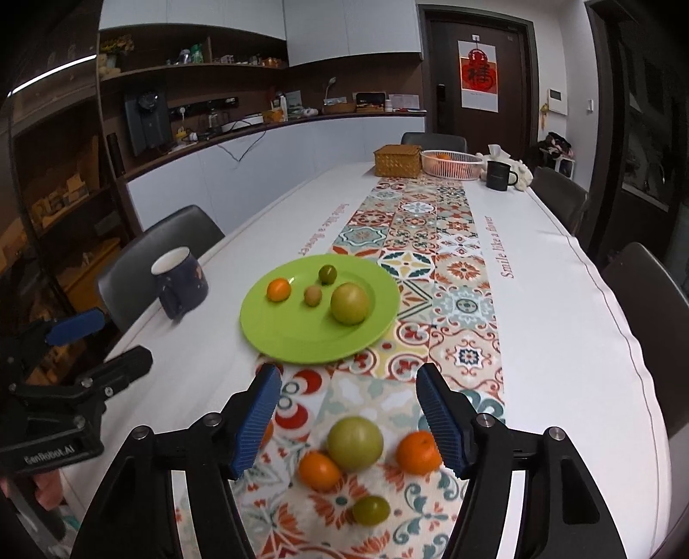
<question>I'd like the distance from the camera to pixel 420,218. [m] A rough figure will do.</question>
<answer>Depth: 0.58 m.</answer>
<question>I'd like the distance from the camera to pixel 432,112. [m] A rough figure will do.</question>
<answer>Depth: 1.71 m.</answer>
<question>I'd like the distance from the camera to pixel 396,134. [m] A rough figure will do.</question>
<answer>Depth: 1.66 m.</answer>
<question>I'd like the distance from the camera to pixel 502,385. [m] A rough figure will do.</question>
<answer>Depth: 0.24 m.</answer>
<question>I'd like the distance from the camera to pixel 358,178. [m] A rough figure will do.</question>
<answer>Depth: 0.90 m.</answer>
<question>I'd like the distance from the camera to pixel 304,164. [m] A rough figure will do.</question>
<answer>Depth: 1.79 m.</answer>
